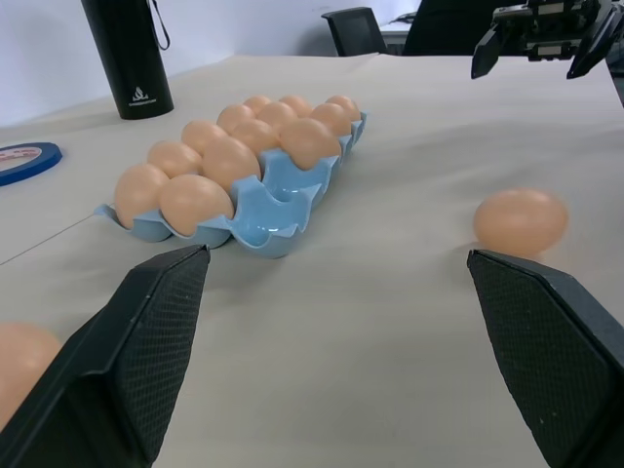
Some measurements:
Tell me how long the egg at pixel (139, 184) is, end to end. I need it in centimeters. 4
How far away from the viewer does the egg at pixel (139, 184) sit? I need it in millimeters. 244
